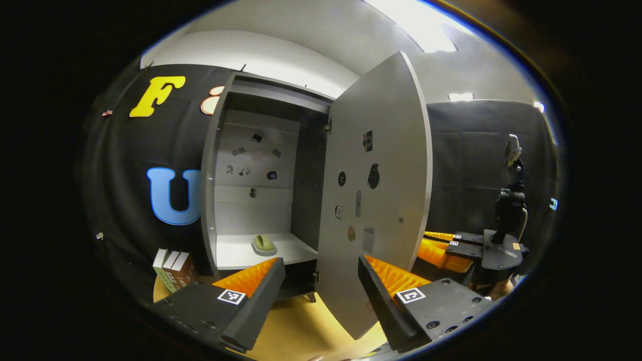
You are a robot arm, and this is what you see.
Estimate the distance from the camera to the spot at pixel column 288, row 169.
74.3 cm

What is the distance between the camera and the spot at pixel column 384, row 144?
29.2 cm

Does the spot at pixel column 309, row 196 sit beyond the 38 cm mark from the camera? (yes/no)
Yes

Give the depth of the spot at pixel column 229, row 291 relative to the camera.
6.7 cm

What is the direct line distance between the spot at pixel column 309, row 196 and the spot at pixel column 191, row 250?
68.8 cm

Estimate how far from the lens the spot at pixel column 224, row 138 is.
57.3 cm

